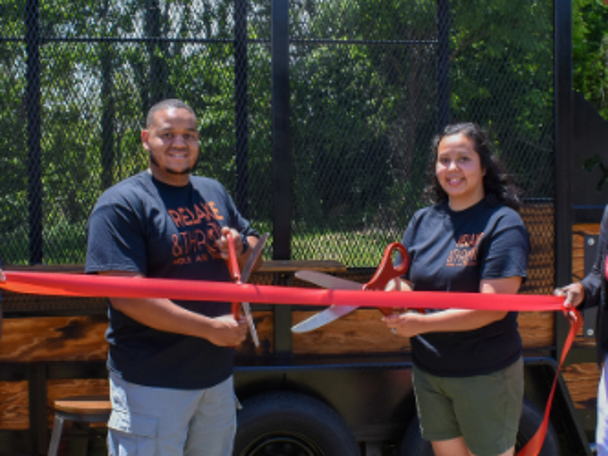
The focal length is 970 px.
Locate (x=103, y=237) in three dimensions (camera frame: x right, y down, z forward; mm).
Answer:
(-674, 31, 3267)

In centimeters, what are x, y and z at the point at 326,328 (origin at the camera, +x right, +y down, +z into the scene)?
(11, 47, 453)

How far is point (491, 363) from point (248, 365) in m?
1.37

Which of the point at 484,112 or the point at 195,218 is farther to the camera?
the point at 484,112

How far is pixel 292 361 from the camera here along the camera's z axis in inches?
177

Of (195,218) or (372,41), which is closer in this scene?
(195,218)

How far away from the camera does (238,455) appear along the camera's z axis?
4303mm

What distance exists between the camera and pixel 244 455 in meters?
4.33

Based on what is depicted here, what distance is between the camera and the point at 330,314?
3689 millimetres

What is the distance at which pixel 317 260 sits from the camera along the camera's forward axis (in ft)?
15.1

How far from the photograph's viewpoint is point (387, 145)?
473 centimetres

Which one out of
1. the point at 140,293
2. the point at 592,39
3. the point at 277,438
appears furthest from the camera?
the point at 592,39

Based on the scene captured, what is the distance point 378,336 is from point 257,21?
162 centimetres

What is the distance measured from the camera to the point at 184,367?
11.2 ft

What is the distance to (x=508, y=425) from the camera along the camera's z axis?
3.53 m

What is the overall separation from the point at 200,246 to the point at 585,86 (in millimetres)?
15393

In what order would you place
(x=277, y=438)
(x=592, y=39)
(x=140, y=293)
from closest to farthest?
(x=140, y=293) < (x=277, y=438) < (x=592, y=39)

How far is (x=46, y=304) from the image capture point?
4.42 metres

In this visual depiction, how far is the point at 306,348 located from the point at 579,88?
46.6 feet

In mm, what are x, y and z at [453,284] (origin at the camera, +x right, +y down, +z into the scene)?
(532, 202, 3434)

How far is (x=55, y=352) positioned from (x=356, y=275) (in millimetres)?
1446

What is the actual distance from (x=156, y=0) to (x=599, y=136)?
8.95ft

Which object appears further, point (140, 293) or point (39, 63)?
point (39, 63)
